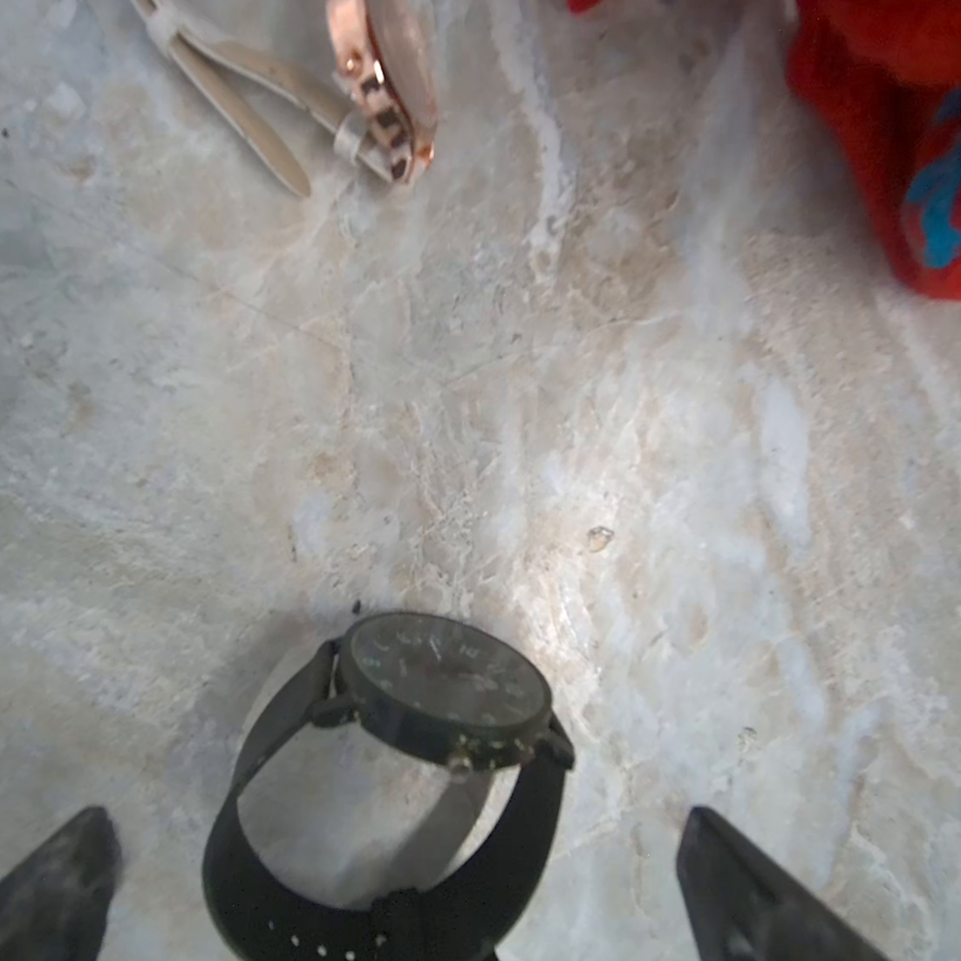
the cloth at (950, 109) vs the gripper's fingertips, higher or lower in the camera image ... higher
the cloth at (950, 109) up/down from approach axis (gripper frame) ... up 10.0 centimetres
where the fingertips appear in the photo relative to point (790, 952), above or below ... above
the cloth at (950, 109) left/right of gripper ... right
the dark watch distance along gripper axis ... 2.0 centimetres
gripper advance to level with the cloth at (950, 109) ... 6.8 centimetres
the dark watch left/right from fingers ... right 0.3 centimetres
